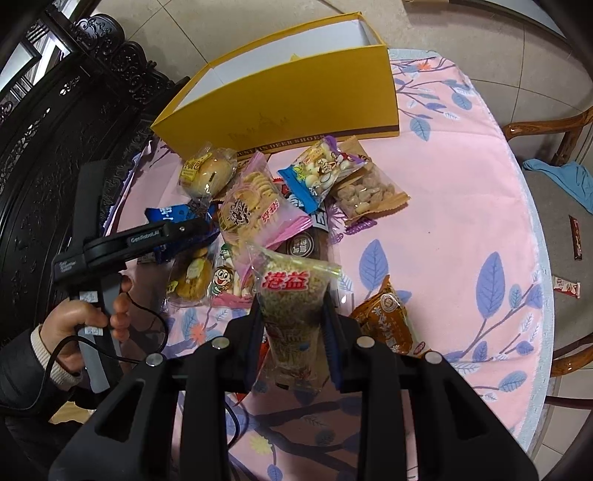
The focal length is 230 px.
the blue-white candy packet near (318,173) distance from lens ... 21 cm
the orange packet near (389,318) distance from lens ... 15 cm
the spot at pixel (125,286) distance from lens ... 17 cm
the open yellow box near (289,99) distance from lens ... 21 cm
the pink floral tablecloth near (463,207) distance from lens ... 17 cm
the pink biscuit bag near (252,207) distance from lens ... 20 cm
